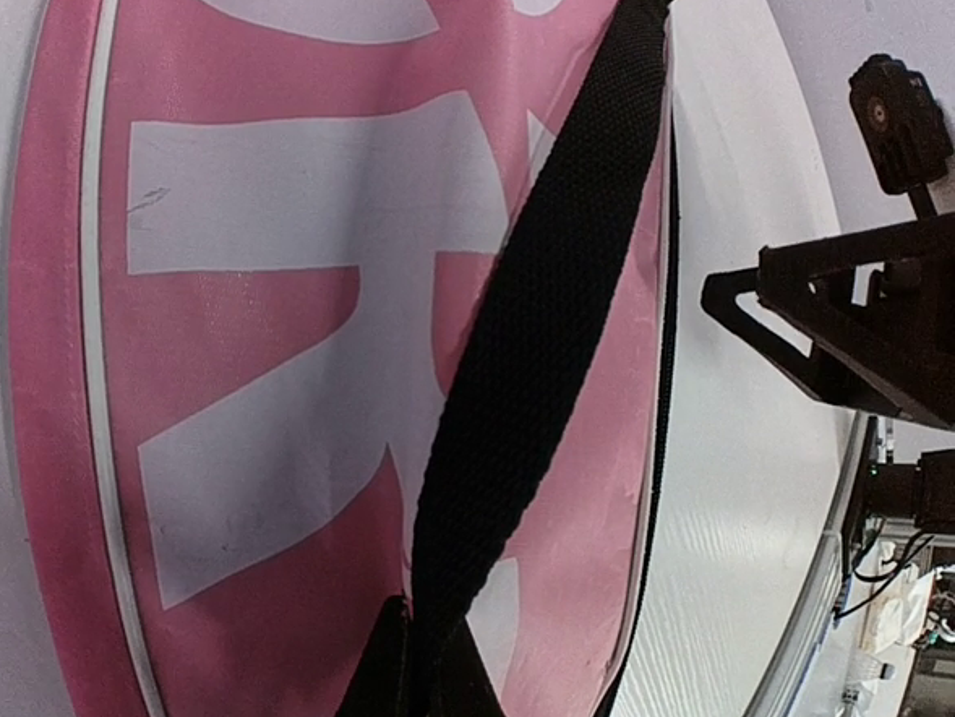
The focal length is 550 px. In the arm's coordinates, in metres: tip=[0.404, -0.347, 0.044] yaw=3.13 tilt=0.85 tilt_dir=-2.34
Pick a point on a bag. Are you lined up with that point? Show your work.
Bag: at (282, 154)
Spot straight below the gripper: (341, 580)
Error right in the image ≈ -0.017 m
Error up in the image ≈ 0.095 m
Image right, in the arm's axes = (cos(yaw), sin(yaw)) = (cos(3.13), sin(3.13)) = (-1.000, 0.012)
Image up, in the arm's axes = (-sin(yaw), cos(yaw)) = (-0.012, -1.000)
Move = error right · image right + error up · image up = -0.017 · (-1.000, 0.012) + 0.095 · (-0.012, -1.000) = (0.016, -0.095) m
Target = tip + move = (0.404, -0.347) + (0.016, -0.095) = (0.420, -0.442) m
Length of the move = √(0.016² + (-0.095)²) = 0.096 m
Lined up (within 0.02 m)? 0.096 ≥ 0.02, so no
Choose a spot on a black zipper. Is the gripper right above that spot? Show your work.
Black zipper: at (672, 252)
Spot straight below the gripper: (341, 580)
Error right in the image ≈ 0.152 m
Error up in the image ≈ 0.103 m
Image right, in the arm's axes = (cos(yaw), sin(yaw)) = (cos(3.13), sin(3.13)) = (-1.000, 0.012)
Image up, in the arm's axes = (-sin(yaw), cos(yaw)) = (-0.012, -1.000)
Move = error right · image right + error up · image up = 0.152 · (-1.000, 0.012) + 0.103 · (-0.012, -1.000) = (-0.153, -0.101) m
Target = tip + move = (0.404, -0.347) + (-0.153, -0.101) = (0.251, -0.448) m
Length of the move = √((-0.153)² + (-0.101)²) = 0.183 m
Lined up (within 0.02 m)? 0.183 ≥ 0.02, so no
